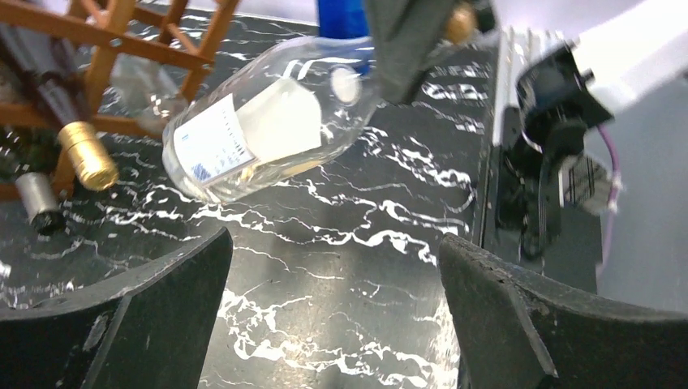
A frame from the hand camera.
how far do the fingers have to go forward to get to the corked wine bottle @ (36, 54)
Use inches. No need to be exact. 10 in
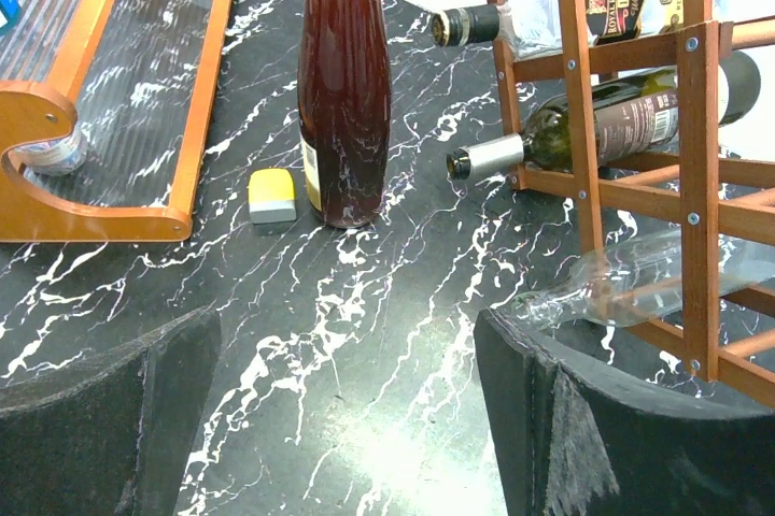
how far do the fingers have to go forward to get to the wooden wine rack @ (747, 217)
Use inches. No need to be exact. 4 in
